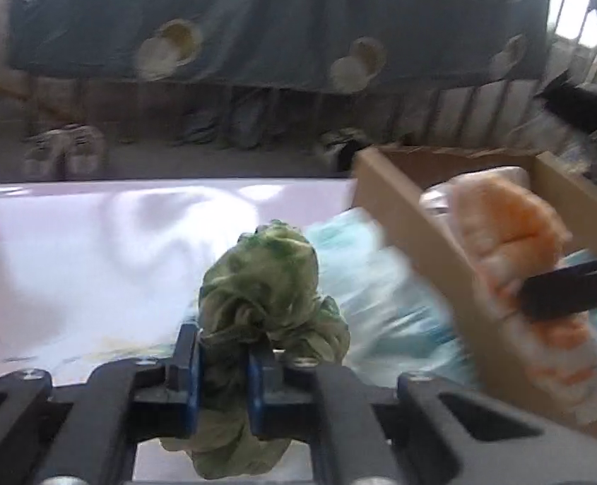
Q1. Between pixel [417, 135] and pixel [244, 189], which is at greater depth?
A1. Pixel [417, 135].

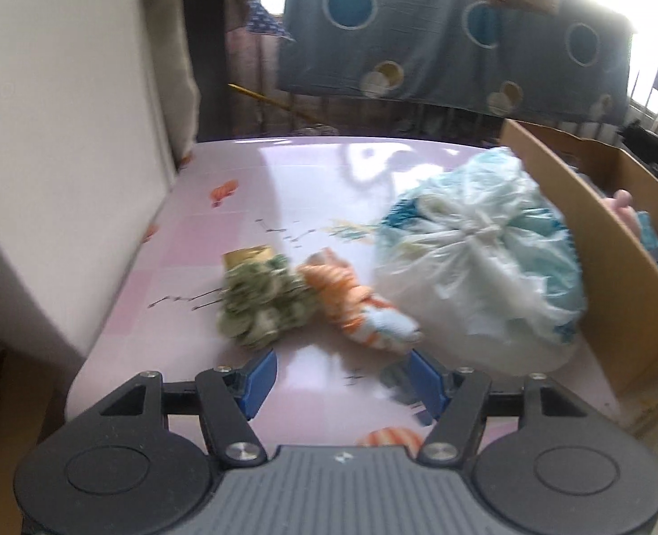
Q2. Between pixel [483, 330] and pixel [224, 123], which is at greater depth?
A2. Pixel [224, 123].

